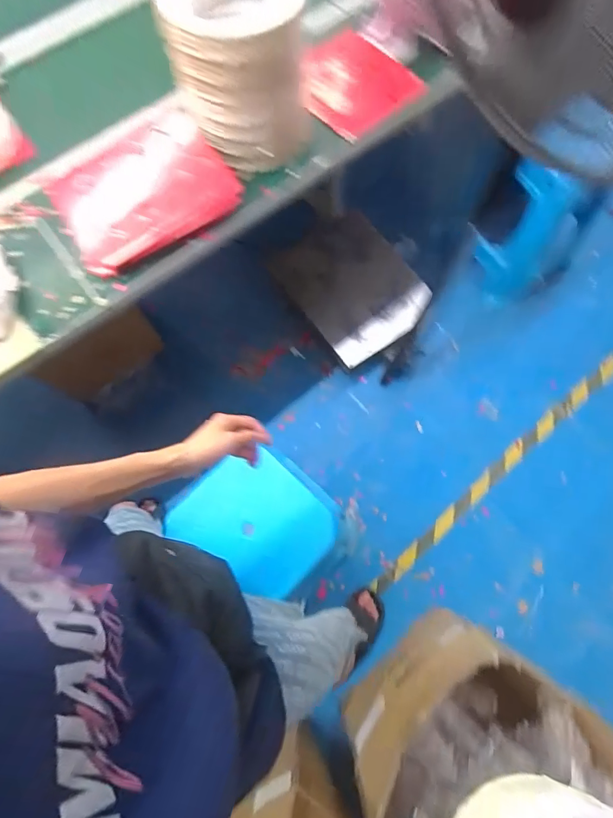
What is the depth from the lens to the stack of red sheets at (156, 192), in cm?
77.6
